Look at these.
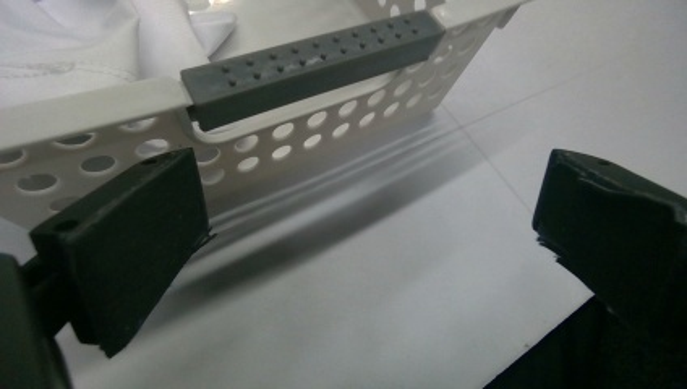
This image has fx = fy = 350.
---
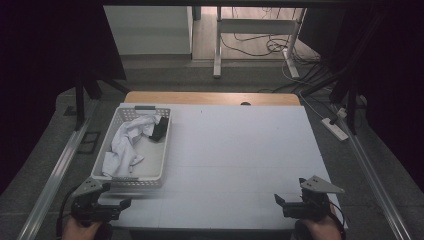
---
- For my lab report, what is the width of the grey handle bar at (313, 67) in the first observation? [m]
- ~0.014 meters
